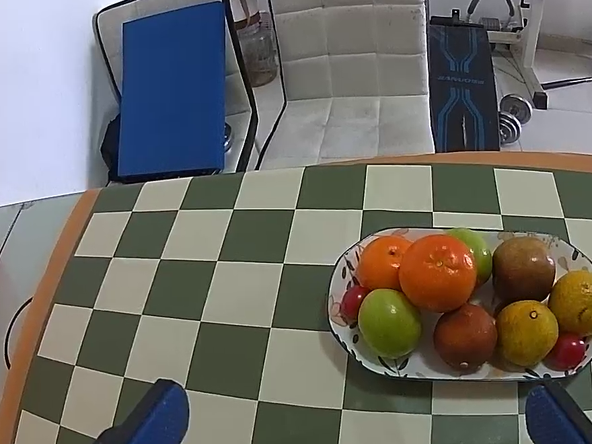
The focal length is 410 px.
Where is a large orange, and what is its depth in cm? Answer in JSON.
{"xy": [438, 272], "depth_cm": 31.5}
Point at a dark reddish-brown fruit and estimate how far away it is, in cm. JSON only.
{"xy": [464, 335], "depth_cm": 31.9}
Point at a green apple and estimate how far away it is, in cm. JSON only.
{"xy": [389, 323], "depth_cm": 33.2}
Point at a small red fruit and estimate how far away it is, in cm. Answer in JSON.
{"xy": [565, 352], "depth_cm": 32.2}
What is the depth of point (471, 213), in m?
0.457
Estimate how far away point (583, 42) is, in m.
1.886
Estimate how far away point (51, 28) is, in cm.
69.0
